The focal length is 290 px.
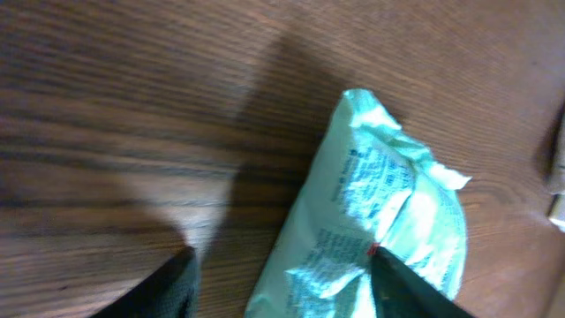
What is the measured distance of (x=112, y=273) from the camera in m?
0.087

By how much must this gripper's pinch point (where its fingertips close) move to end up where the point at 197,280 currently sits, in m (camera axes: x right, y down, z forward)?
(-0.027, 0.006, 0.001)

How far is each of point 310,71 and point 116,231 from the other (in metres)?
0.083

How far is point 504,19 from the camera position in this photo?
0.168m

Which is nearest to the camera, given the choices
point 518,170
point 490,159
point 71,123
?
point 71,123

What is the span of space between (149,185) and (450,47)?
157 millimetres

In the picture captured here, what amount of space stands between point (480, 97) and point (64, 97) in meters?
0.208

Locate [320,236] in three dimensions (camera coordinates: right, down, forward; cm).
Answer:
(1.2, 2.4, 8.6)

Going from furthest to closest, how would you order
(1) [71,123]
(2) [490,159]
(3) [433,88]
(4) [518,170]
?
1. (4) [518,170]
2. (2) [490,159]
3. (3) [433,88]
4. (1) [71,123]

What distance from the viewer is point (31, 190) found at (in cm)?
7.1

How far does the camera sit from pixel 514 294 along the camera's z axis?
332 mm

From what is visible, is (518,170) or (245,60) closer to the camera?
(245,60)

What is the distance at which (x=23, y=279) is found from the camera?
75 mm

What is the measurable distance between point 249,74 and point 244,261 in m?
0.071

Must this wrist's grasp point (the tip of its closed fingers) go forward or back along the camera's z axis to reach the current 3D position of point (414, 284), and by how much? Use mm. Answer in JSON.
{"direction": "back", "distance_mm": 27}

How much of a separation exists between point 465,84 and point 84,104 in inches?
7.23

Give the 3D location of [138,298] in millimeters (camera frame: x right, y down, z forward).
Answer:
(-31, 31, 63)

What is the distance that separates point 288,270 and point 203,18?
81 millimetres

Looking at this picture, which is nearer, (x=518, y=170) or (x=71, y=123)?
(x=71, y=123)

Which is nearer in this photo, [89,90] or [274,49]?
[89,90]

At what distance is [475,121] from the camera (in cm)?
18.1

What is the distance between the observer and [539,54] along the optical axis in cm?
20.5

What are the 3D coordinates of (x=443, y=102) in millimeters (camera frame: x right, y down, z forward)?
(90, -30, 156)

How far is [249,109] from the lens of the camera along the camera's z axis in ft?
0.319

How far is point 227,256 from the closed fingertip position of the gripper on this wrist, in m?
0.023

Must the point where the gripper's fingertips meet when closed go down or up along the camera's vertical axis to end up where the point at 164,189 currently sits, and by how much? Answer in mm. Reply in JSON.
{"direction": "up", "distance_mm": 25}

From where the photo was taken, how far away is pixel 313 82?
0.355 ft
